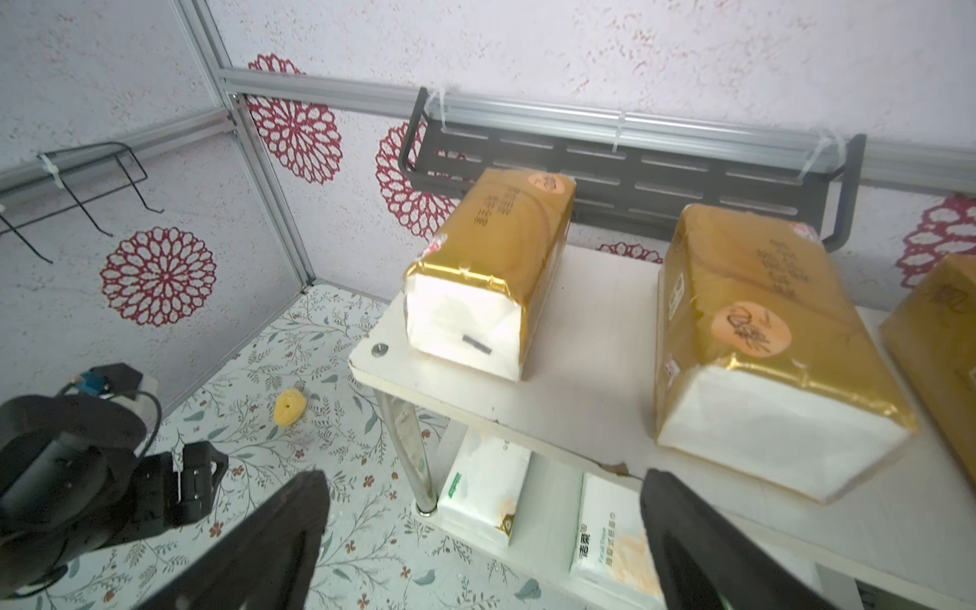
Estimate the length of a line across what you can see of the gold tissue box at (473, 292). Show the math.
Physical size: about 15.0 cm
Edges: (452, 360), (513, 170)
Size in pixels = sqrt((513 - 452)^2 + (360 - 170)^2) = 200 px
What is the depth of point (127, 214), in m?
0.55
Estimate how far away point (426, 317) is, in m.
0.22
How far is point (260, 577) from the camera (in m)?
0.07
